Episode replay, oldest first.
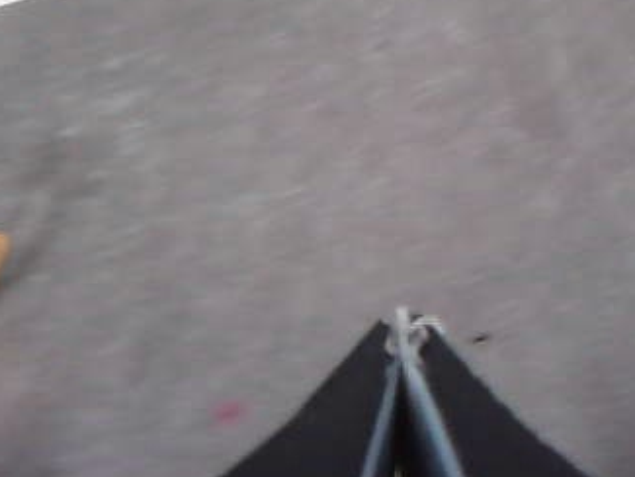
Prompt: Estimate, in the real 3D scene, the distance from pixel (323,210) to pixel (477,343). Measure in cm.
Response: 11.1 centimetres

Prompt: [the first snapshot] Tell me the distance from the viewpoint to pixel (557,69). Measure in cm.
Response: 41.9 centimetres

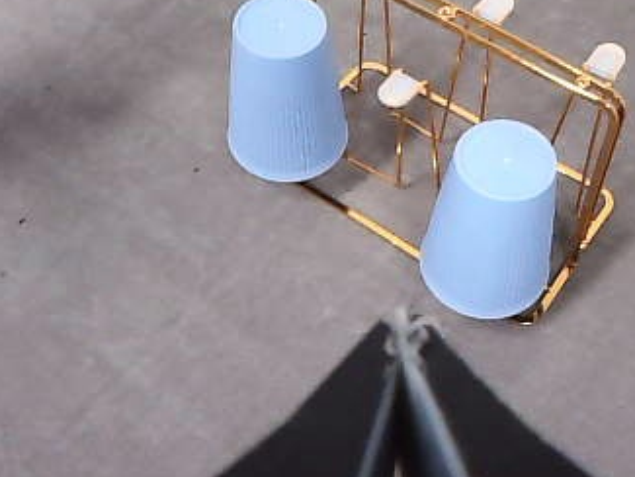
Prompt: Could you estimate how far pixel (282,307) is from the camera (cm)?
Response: 59.0 centimetres

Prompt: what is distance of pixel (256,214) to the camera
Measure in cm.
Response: 63.0 centimetres

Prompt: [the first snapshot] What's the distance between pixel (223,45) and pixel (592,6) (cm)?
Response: 23.0 centimetres

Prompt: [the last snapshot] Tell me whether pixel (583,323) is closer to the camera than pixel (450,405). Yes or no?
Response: no

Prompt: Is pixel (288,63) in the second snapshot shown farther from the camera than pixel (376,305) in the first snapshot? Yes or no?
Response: yes

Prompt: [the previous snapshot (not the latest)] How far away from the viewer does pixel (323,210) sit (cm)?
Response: 38.4 centimetres

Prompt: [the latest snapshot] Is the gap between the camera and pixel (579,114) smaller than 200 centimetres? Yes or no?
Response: yes

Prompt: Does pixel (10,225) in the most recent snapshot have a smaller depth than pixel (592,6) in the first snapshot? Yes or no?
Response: no

